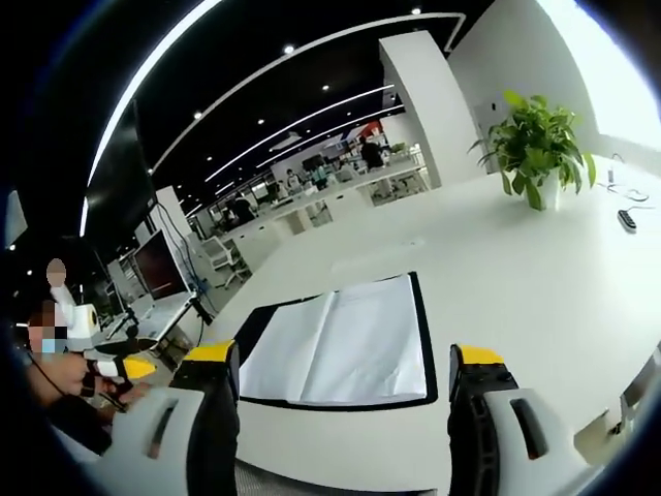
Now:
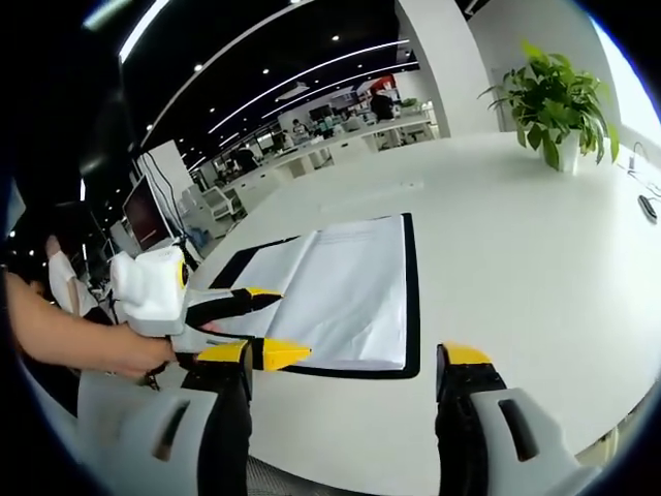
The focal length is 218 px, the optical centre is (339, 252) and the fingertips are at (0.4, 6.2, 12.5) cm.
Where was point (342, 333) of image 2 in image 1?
[374, 377]
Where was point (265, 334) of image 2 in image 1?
[305, 385]
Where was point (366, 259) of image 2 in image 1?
[383, 316]
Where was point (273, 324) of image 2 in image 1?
[310, 377]
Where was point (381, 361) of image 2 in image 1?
[410, 393]
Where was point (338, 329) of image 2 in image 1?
[370, 374]
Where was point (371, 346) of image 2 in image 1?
[401, 384]
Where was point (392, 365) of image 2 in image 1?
[418, 395]
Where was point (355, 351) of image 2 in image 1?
[389, 389]
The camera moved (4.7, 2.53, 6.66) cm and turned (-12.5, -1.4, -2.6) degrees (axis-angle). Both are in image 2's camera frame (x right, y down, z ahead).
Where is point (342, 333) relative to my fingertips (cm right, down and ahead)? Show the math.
In image 1: (374, 377)
Lens distortion: too large to triangulate
Depth by eye ≈ 23.4 cm
Right of the camera ≈ 0.3 cm
Down from the camera ≈ 9.1 cm
Offset = (right, down, depth) - fingertips = (0.3, 9.1, 23.4) - (0.4, 6.2, 12.5) = (-0.1, 2.9, 10.9) cm
If I closed now, would that point be between the fingertips? no
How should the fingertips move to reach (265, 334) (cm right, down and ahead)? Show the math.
In image 1: (305, 385)
Lens distortion: large, but it mostly cancels out here
Without the rotation = (305, 385) rotated by (12.5, 1.4, 2.6) degrees = (309, 325)
Shift in x = 309 - 265 = 44 px
Pixels from centre = 309 - 339 = -30 px
Depth = (focal length × move right - pixels from centre × move ahead) / shift = (218 × 4.7 - (-30) × 6.66) / 44 = (1024.6 - (-199.8)) / 44 = 1224.4 / 44 = 27.8 cm
Right of the camera ≈ -10.2 cm
Down from the camera ≈ 11.4 cm
Offset = (right, down, depth) - fingertips = (-10.2, 11.4, 27.8) - (0.4, 6.2, 12.5) = (-10.6, 5.2, 15.3) cm
If I closed now, would that point be between the fingertips? no
